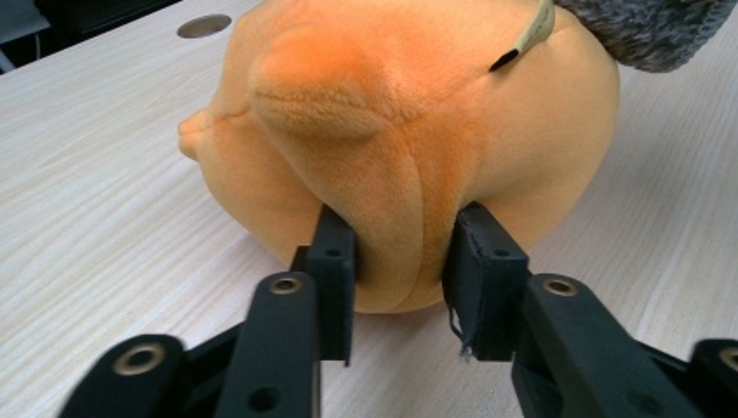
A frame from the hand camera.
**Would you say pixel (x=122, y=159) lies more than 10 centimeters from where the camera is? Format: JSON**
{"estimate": true}

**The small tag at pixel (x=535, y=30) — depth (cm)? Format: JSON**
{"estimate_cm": 8.3}

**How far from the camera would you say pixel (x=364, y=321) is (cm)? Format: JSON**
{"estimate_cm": 14.1}

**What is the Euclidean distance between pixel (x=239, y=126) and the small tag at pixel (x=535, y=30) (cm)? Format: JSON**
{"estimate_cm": 7.2}

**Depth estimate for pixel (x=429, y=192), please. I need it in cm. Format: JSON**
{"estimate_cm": 8.4}

